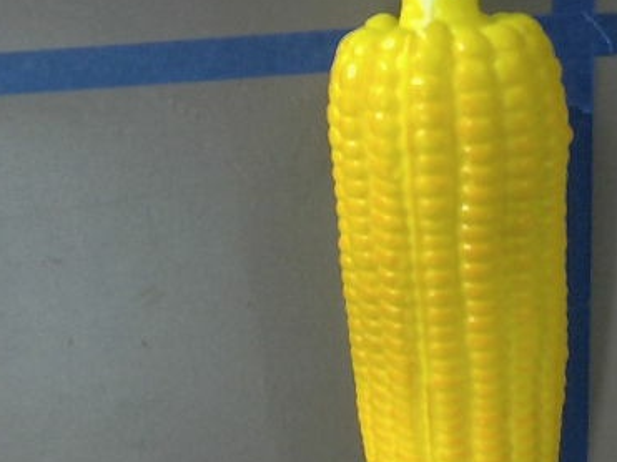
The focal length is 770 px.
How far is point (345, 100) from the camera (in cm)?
15.2
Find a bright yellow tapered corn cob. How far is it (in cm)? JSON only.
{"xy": [449, 120], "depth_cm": 14.2}
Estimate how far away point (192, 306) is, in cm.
20.3
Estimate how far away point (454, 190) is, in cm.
14.6
